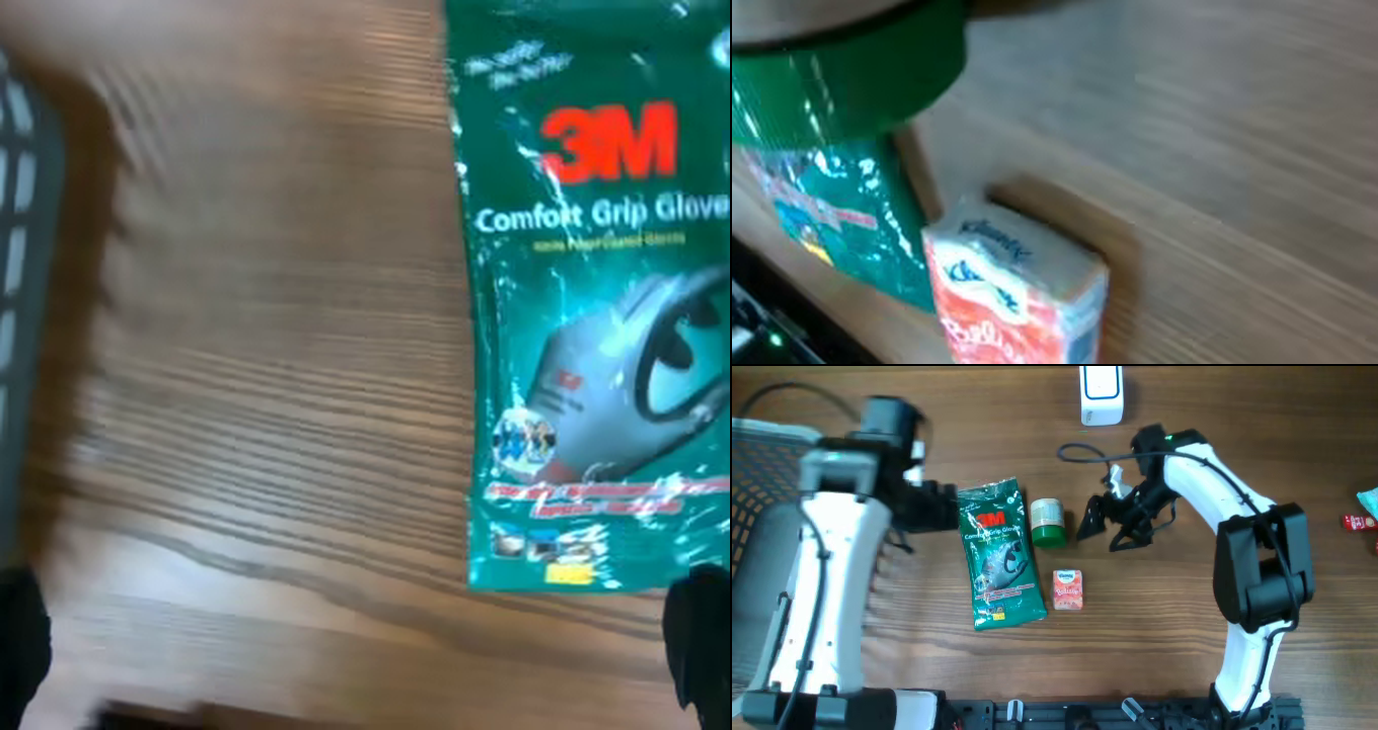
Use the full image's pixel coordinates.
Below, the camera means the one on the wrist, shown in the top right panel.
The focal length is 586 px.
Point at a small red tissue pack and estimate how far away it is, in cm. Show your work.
Pixel: (1021, 310)
Opposite edges: (924, 254), (1098, 354)
Span in the image = √((1098 - 924)² + (354 - 254)²) = 201 px
True span ≈ 6.4 cm
Depth = focal length × true span / span in the image = 586 × 6.4 / 201 = 18.7 cm
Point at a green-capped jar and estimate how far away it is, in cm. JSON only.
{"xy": [795, 2], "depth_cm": 10.1}
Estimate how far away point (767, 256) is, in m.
0.48
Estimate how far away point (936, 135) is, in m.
0.20
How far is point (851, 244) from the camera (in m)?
0.25
